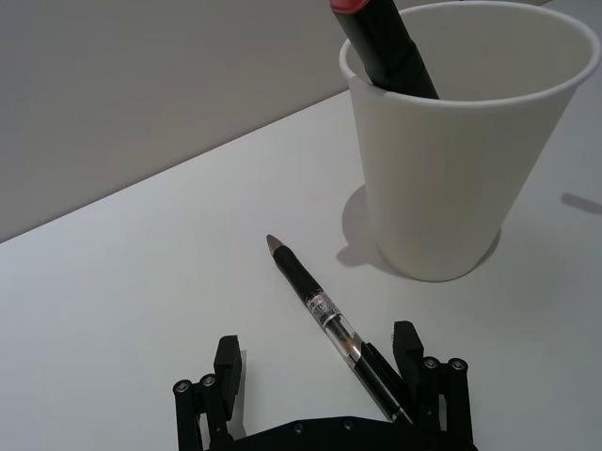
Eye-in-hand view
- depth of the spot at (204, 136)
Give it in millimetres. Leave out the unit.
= 301
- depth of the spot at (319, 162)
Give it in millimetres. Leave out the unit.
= 281
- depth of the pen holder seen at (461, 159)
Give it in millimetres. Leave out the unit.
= 125
